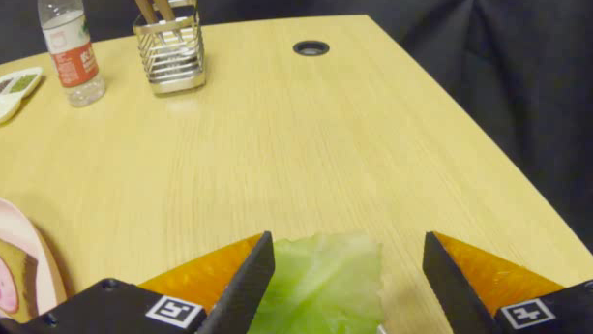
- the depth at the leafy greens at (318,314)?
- Its depth is about 168 mm.
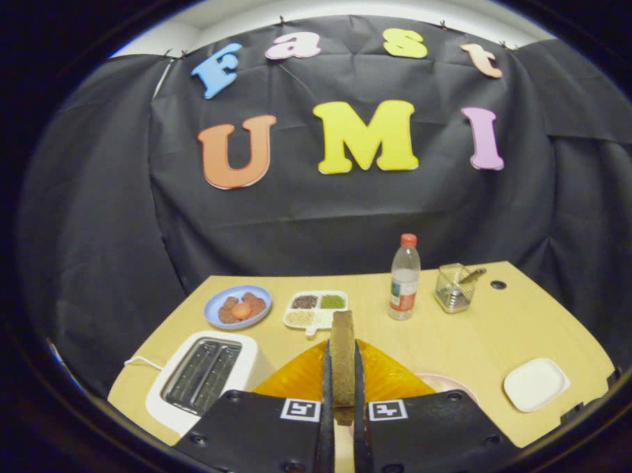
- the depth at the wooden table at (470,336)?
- Its depth is about 348 mm.
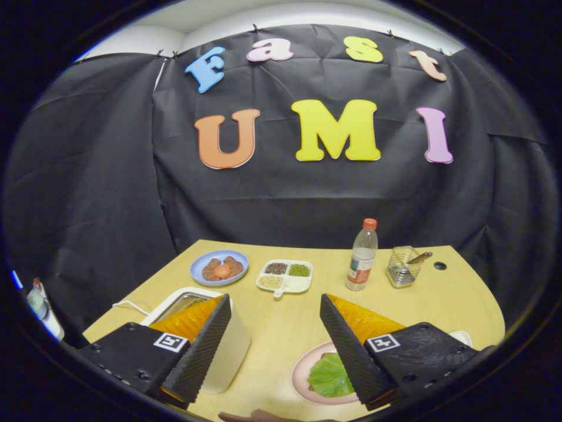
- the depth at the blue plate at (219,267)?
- Its depth is about 567 mm.
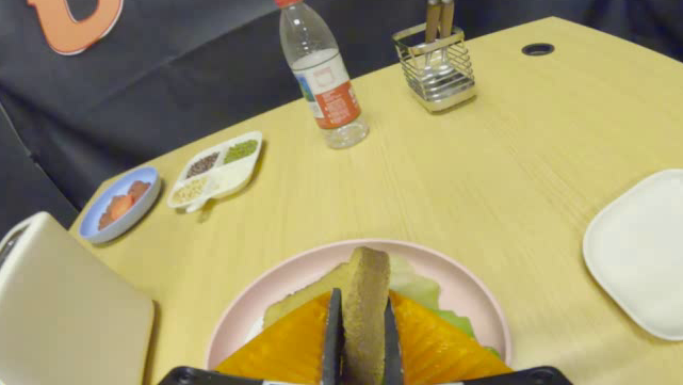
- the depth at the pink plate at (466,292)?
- Its depth is about 204 mm.
